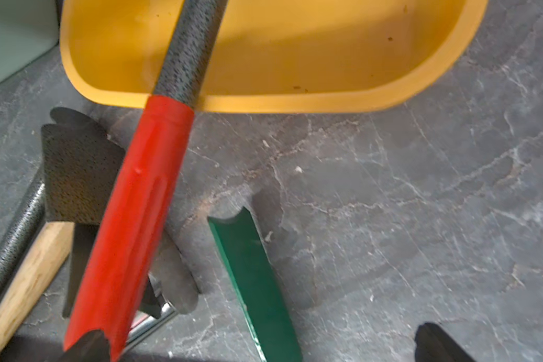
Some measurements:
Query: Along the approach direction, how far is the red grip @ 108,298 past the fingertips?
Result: 46 millimetres.
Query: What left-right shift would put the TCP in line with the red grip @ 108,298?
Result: Left: 65 millimetres.
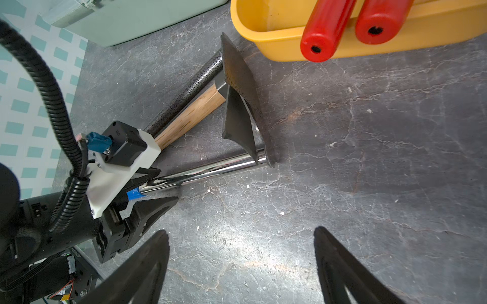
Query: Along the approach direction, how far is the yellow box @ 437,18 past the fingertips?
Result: 87 millimetres.
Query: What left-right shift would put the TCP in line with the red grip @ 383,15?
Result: Right: 85 millimetres.
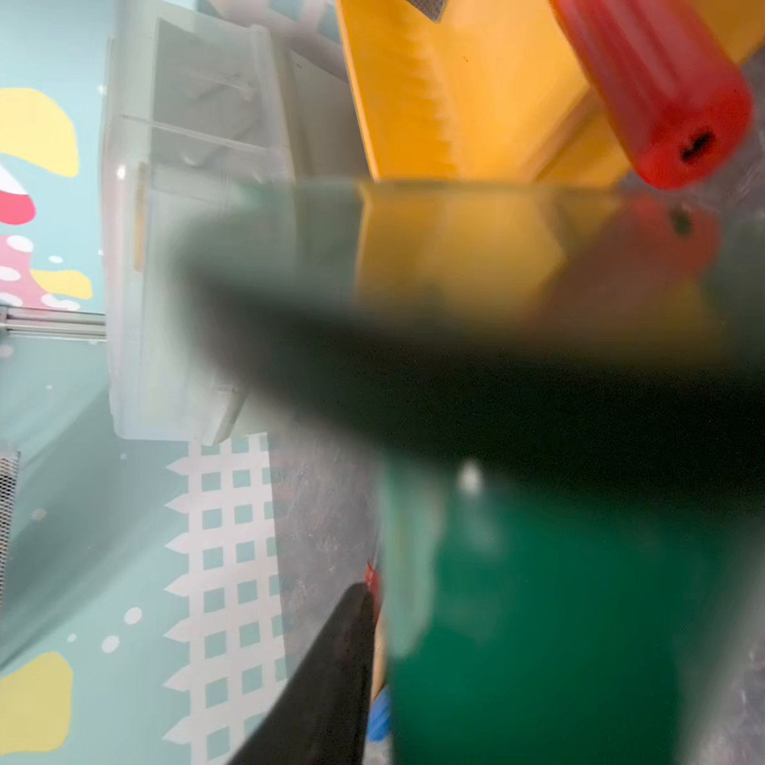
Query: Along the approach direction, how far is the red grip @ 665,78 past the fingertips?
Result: 53 millimetres.
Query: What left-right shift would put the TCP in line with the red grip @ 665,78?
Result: Right: 49 millimetres.
